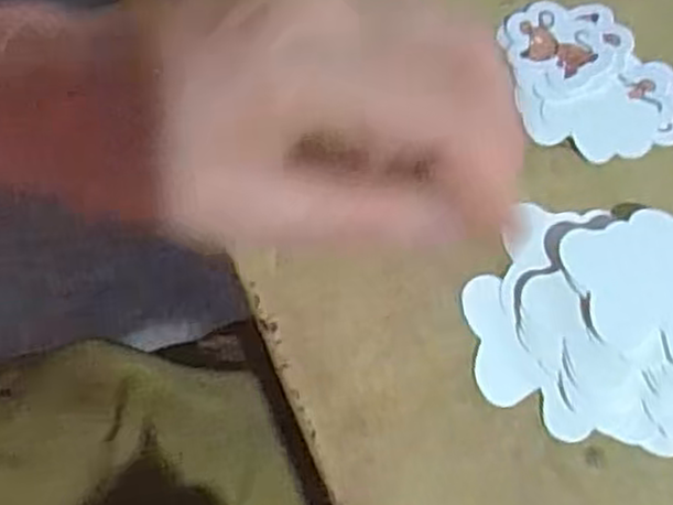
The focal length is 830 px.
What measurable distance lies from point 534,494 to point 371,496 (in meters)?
0.05

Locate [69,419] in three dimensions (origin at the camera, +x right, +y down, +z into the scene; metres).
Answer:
(-0.122, 0.077, 0.387)

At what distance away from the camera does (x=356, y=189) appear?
0.695ft

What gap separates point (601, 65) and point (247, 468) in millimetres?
227

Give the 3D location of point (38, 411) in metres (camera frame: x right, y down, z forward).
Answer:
(-0.139, 0.074, 0.394)

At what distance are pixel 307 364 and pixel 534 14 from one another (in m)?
0.16

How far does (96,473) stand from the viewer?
1.232 feet

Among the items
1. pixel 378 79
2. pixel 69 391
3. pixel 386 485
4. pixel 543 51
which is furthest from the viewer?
pixel 69 391

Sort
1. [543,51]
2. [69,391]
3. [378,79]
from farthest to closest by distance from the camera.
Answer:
[69,391] → [543,51] → [378,79]

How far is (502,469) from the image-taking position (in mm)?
264

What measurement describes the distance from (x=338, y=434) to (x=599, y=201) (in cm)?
12.3

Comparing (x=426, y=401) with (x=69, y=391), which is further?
(x=69, y=391)

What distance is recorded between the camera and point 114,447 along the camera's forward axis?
378 millimetres

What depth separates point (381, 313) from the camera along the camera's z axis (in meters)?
0.28

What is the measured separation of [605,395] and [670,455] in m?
0.03

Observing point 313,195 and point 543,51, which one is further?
point 543,51

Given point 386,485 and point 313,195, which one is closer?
point 313,195

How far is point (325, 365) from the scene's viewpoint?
0.28 metres

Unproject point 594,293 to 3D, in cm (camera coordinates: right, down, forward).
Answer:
(8.6, 1.4, 27.6)

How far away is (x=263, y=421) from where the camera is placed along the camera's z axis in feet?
1.22

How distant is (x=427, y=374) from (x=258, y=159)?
0.349 ft

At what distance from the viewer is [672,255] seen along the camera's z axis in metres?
0.28

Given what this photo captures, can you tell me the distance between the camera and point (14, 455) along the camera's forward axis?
37.4 centimetres
